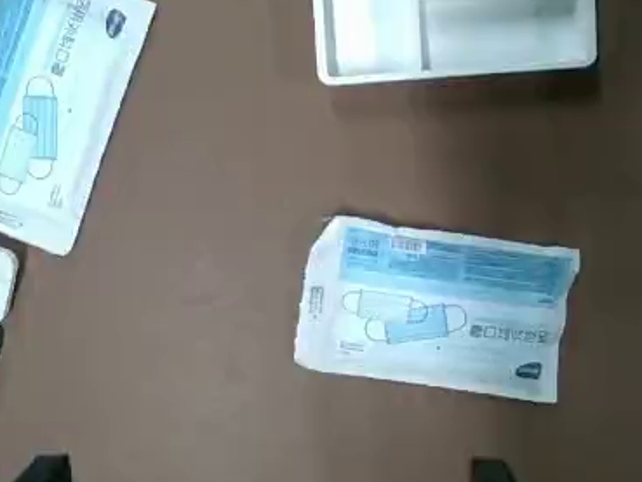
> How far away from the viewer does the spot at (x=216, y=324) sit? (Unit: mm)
roughly 634 mm
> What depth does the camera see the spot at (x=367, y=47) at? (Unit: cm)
roughly 60.3 cm
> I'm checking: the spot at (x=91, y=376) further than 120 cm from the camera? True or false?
false
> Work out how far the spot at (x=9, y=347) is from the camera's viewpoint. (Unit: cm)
roughly 64.2 cm
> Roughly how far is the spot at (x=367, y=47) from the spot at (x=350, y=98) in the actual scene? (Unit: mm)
roughly 47 mm
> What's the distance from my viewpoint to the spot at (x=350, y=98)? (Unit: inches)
roughly 24.1 in
